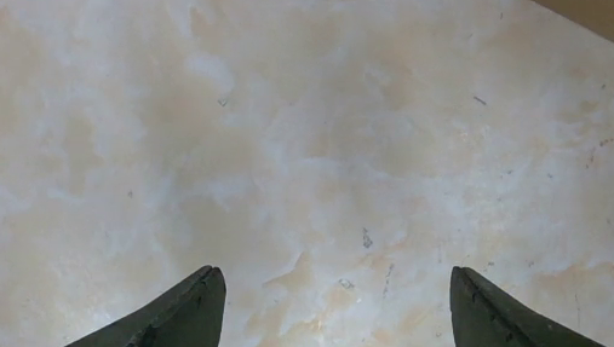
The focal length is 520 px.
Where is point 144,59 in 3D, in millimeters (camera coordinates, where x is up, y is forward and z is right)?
(54, 259, -77)

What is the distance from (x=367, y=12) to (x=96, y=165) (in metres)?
0.152

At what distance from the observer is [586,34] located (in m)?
0.267

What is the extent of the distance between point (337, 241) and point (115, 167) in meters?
0.115

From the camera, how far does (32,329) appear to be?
260 mm

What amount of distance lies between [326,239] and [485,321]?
0.513 feet

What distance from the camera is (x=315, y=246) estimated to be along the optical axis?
26.5 centimetres

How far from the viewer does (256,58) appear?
26.1 centimetres

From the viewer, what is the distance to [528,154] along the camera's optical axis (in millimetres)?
267

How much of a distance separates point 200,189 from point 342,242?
75 millimetres

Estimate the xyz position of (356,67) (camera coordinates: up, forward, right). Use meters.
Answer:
(0.052, 0.263, 0.025)

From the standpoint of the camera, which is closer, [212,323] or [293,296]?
[212,323]

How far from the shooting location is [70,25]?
0.258 metres

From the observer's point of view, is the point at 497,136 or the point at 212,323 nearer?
the point at 212,323

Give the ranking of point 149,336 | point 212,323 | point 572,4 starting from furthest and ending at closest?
point 572,4 > point 212,323 > point 149,336

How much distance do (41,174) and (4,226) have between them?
3.1cm

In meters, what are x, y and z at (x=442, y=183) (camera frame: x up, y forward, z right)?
(-0.005, 0.266, 0.070)

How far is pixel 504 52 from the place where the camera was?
26.5 cm

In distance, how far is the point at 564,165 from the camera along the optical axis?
0.880ft

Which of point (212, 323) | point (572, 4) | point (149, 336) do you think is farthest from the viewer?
point (572, 4)

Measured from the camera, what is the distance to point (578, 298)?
0.270m

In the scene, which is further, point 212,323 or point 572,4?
point 572,4

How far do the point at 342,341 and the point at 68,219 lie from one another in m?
0.149
